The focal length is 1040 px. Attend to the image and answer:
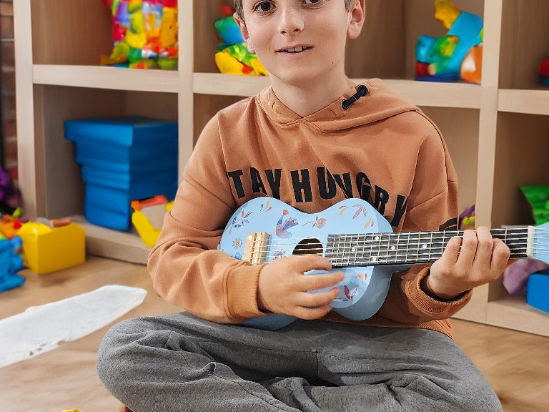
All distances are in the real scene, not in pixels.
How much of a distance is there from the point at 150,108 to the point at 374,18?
0.77m

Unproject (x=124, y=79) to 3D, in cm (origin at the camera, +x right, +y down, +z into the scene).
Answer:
(-34, -28, 237)

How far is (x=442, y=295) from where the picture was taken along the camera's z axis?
4.05ft

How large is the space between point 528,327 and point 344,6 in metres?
0.82

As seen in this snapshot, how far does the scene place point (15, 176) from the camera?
2.68 meters

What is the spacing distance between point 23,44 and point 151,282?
712 mm

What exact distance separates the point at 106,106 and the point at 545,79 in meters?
1.21

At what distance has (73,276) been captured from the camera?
7.41 ft

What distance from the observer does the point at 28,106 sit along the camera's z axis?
2.52m

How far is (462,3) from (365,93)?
2.96 feet

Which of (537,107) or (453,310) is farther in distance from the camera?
(537,107)

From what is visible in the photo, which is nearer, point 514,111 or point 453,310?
point 453,310

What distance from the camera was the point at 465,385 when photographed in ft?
4.02

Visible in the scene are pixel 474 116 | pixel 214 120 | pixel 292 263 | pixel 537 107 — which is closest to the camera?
pixel 292 263

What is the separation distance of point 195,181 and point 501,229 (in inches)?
17.9

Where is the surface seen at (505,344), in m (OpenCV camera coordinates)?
(0.41, 0.25, 1.83)

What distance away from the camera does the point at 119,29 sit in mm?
2522

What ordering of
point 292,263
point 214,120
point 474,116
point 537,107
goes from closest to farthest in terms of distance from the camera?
point 292,263
point 214,120
point 537,107
point 474,116

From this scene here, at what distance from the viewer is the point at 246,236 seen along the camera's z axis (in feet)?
4.44

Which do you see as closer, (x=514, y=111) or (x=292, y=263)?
(x=292, y=263)

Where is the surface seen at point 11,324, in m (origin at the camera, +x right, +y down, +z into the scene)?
(-0.48, 0.22, 1.89)

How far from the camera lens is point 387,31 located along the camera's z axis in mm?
2253

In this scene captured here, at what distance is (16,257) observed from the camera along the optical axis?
2248mm
